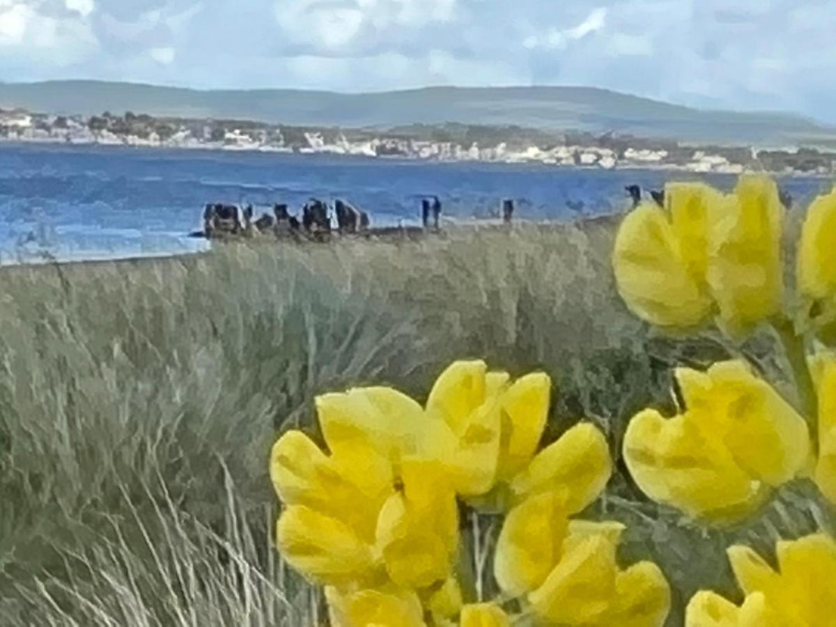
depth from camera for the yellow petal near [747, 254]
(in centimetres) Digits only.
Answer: 65.9
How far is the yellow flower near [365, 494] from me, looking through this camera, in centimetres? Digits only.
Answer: 66.2
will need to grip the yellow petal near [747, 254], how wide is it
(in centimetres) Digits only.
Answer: 2.1
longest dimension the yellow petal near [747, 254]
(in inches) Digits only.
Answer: 1.8
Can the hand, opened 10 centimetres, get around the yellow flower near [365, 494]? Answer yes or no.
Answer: Yes
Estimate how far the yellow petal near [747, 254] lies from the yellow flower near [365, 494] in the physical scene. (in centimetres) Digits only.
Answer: 13.5
